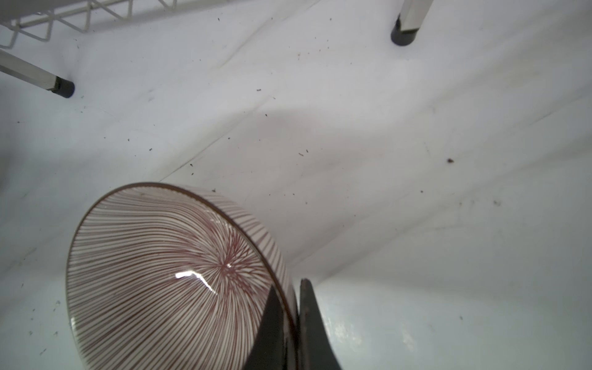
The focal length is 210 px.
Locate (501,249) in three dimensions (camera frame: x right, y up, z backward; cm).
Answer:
(12.7, -4.1, -12.3)

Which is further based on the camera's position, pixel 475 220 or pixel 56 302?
pixel 56 302

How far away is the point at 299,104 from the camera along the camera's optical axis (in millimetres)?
155

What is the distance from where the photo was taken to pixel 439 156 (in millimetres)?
133

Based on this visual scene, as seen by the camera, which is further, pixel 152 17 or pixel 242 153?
pixel 152 17

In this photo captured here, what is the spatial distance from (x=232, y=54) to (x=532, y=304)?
0.825 ft

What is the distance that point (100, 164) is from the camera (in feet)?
0.61

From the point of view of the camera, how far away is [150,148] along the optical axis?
0.18 m

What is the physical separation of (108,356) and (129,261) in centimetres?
4.3

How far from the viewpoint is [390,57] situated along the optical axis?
14.5cm

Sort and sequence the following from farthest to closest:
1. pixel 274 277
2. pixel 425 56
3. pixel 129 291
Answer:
pixel 425 56 > pixel 129 291 > pixel 274 277

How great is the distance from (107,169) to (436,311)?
0.896 ft

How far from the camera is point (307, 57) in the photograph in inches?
6.18

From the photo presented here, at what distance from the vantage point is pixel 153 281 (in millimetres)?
122

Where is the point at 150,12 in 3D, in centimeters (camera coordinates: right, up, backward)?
(-12.8, 14.2, -19.3)

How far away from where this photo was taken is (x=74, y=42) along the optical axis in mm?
209

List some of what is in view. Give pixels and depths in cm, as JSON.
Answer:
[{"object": "bowl", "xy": [166, 272], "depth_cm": 12.5}]

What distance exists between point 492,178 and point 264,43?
0.592 ft
